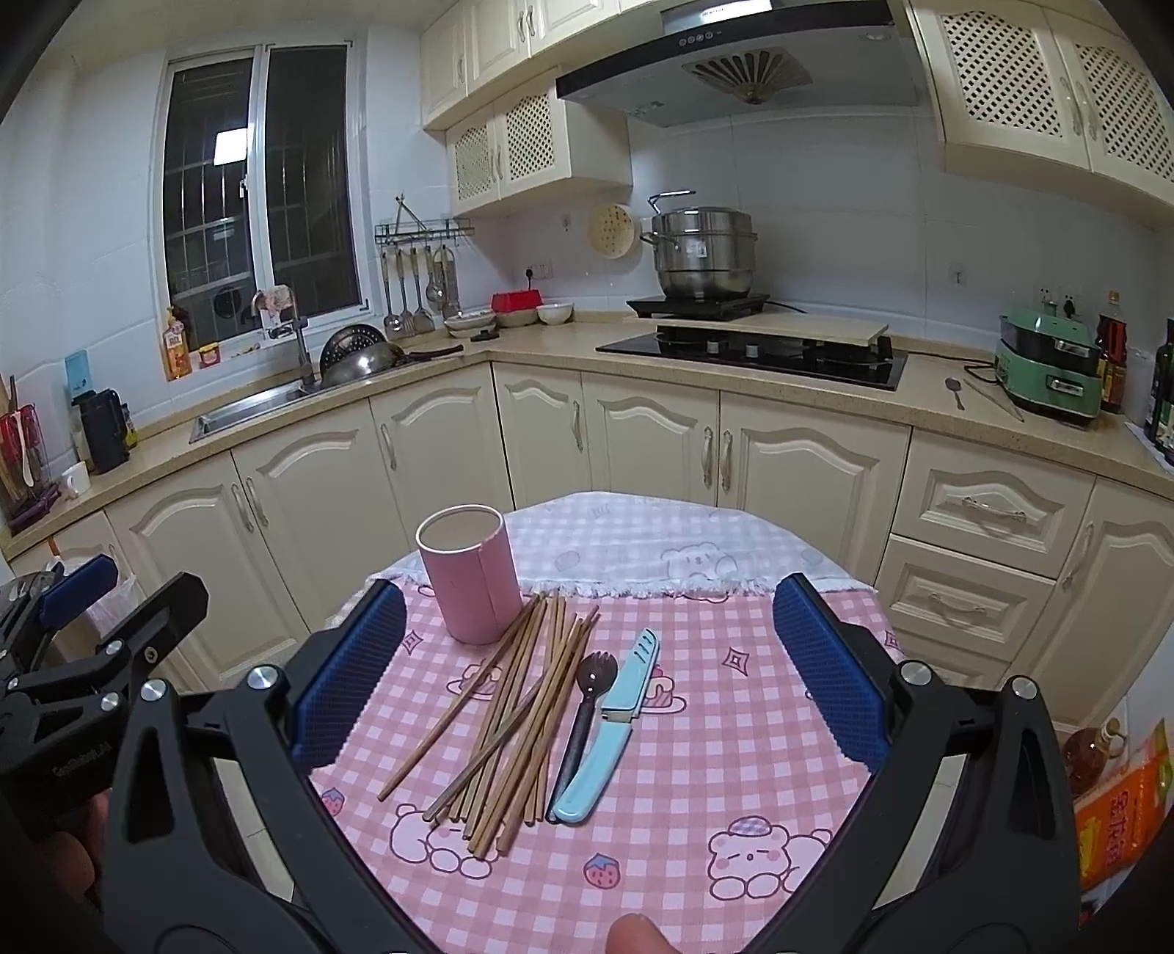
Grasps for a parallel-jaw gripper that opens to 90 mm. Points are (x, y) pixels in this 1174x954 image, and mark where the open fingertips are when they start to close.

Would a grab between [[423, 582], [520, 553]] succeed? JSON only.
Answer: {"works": true}

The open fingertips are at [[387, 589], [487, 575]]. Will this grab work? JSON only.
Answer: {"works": false, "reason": "finger_hits_object"}

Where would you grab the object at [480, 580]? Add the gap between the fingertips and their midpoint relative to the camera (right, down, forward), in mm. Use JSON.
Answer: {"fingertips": [[420, 564], [516, 547]], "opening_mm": 90, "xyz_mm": [-112, 94, 390]}

